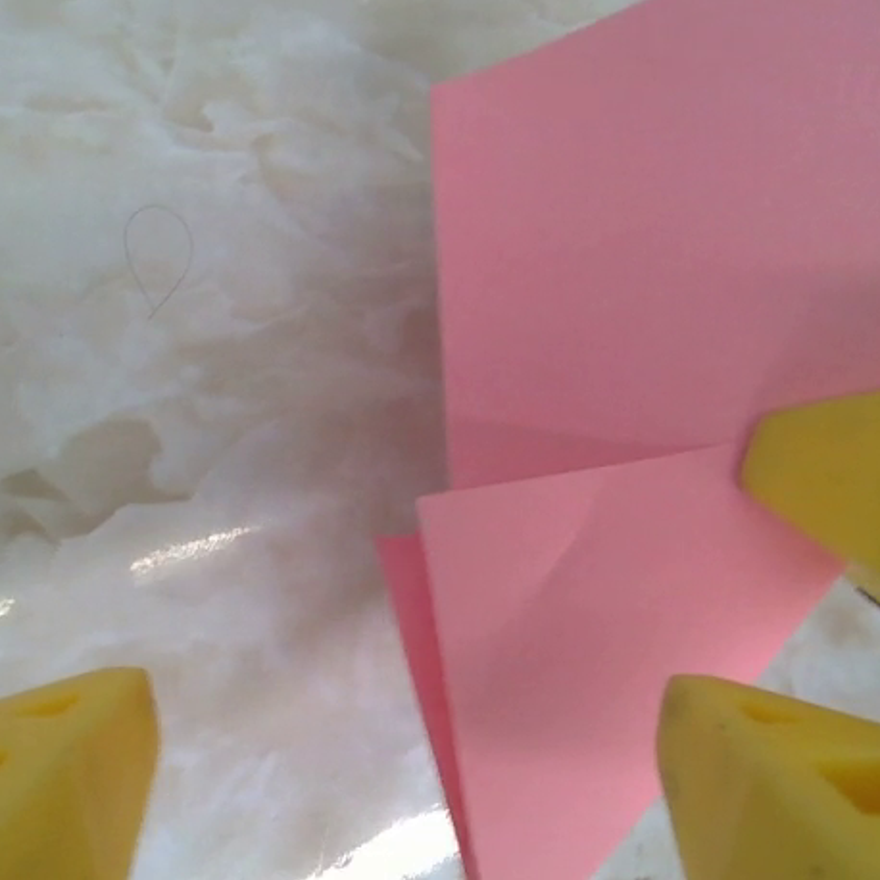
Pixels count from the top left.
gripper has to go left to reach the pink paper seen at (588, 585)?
no
